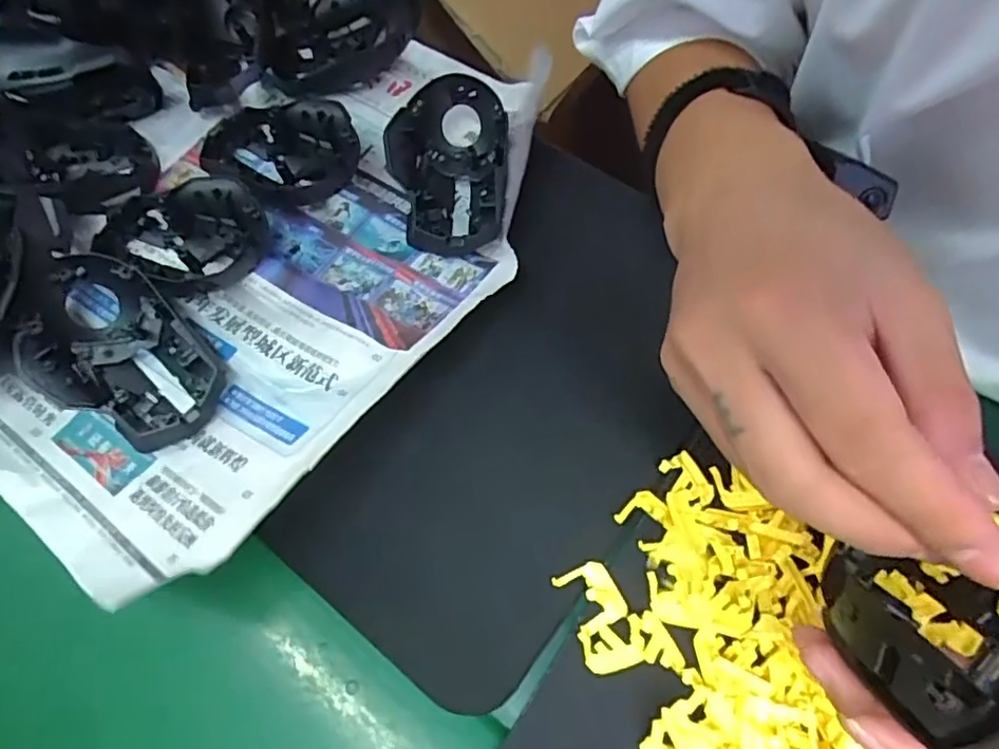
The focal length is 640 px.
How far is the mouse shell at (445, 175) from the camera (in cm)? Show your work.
Endpoints: (445, 74), (445, 256)
Actual size ≈ 11.3 cm
Apparent size = 256 - 74 = 182 px
Distance = focal length * actual size / apparent size = 640 * 11.3 / 182 = 39.7 cm
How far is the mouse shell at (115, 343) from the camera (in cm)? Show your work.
Endpoints: (20, 281), (221, 395)
Actual size ≈ 12.5 cm
Apparent size = sqrt((221 - 20)^2 + (395 - 281)^2) = 231 px
Distance = focal length * actual size / apparent size = 640 * 12.5 / 231 = 34.6 cm
